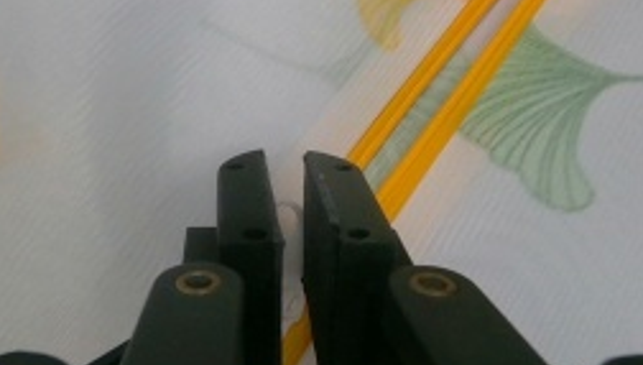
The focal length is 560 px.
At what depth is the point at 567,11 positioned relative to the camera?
0.483 feet

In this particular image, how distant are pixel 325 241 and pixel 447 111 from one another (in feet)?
0.20

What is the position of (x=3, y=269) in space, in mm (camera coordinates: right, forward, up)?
(-61, 99, -17)

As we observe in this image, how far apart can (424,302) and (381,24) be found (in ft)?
0.28

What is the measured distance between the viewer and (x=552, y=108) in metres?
0.14

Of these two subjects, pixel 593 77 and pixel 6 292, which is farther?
pixel 593 77

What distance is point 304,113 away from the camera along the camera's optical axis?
0.13 metres

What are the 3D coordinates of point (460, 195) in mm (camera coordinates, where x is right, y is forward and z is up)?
(29, 123, -3)

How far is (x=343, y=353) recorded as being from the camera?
80 mm

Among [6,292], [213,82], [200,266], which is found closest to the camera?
[200,266]

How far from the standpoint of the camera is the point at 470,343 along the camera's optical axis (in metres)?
0.06

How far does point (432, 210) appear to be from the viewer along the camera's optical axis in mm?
121

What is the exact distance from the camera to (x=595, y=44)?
144 millimetres

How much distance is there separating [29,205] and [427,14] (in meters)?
0.10

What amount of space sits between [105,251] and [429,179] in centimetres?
7.0

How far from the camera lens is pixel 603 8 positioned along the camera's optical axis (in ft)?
0.49

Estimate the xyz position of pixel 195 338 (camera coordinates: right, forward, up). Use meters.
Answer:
(-0.014, 0.060, -0.017)

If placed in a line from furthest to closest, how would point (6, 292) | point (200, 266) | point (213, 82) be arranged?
point (213, 82), point (6, 292), point (200, 266)

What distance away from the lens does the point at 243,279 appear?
77 mm

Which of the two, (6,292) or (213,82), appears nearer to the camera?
(6,292)

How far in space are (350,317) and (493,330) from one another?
0.068ft

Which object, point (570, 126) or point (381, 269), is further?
point (570, 126)

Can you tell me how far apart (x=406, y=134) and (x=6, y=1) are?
0.311 feet
